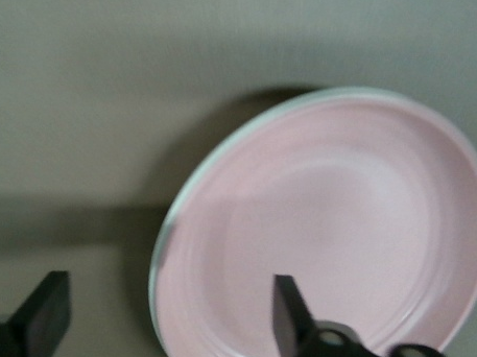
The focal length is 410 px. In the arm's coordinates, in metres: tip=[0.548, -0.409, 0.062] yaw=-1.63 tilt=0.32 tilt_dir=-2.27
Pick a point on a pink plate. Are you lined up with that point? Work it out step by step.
Pink plate: pixel (352, 191)
Going straight down, the gripper lands at: (156, 257)
Error right in the picture ≈ 0.113 m
Error up in the picture ≈ 0.018 m
Picture right, in the arm's axes = (cos(yaw), sin(yaw)) = (cos(-1.63), sin(-1.63)) = (-0.059, -0.998)
Picture up, in the arm's axes = (-sin(yaw), cos(yaw)) = (0.998, -0.059)
Move = error right × picture right + error up × picture up = 0.113 × (-0.059, -0.998) + 0.018 × (0.998, -0.059) = (0.011, -0.114) m
New position = tip + move = (0.548, -0.409) + (0.011, -0.114) = (0.559, -0.523) m
Length of the move = √(0.011² + (-0.114)²) = 0.115 m
Lined up (within 0.02 m)? 0.115 ≥ 0.02, so no
